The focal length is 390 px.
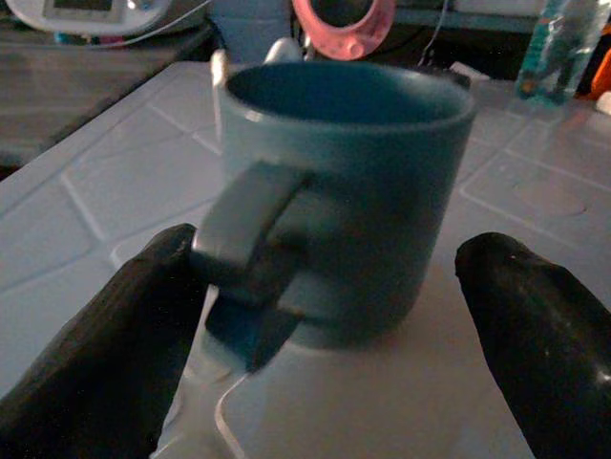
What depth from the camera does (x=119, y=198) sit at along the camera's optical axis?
0.796ft

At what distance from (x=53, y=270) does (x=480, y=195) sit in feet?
0.808

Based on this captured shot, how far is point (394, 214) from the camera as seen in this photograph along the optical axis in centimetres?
10.0

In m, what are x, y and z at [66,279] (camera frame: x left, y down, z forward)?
(0.109, 0.026, 0.178)

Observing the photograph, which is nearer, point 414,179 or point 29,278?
point 414,179

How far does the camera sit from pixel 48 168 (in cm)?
28.2

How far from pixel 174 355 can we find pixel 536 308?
0.069m

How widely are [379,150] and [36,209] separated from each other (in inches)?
9.17

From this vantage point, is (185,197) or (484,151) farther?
(484,151)

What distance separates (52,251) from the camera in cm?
19.7

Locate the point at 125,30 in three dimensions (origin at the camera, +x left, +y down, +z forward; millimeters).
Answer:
(262, -284, 572)

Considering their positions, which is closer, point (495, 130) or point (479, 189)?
point (479, 189)

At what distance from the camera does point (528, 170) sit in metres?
0.284

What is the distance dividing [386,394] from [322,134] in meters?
0.087

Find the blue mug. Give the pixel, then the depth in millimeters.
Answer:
(344, 190), 91 millimeters

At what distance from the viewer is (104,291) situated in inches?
2.68

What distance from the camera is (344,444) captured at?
0.360ft

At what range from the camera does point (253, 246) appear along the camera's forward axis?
0.233ft
